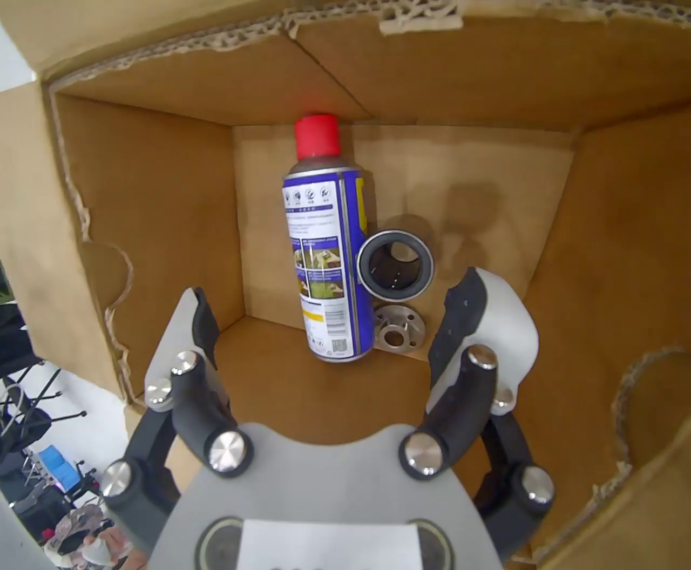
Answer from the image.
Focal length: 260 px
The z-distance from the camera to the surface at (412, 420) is 204 mm.
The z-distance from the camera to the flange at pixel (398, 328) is 238 mm.
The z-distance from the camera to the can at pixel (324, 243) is 190 mm.
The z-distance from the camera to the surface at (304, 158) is 185 mm.
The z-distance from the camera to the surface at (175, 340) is 90 mm.
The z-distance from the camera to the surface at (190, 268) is 228 mm.
